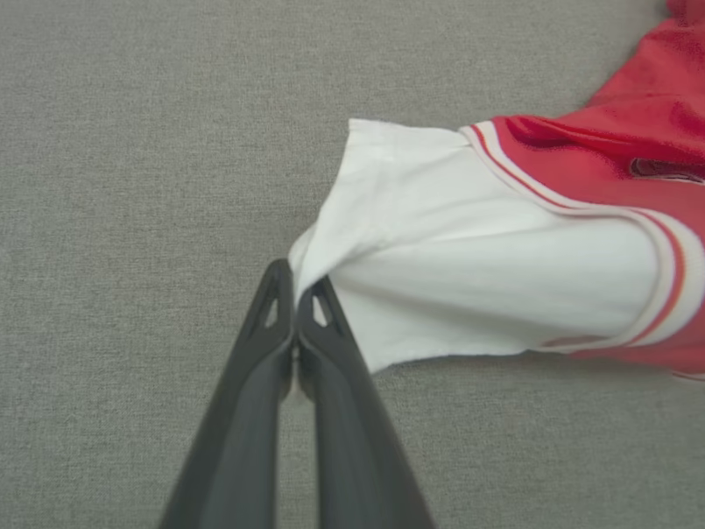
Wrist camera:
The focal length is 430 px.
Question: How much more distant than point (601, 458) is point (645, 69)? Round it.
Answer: approximately 3 inches

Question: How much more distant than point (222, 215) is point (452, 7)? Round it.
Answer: approximately 4 inches

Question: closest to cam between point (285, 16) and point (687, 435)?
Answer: point (687, 435)

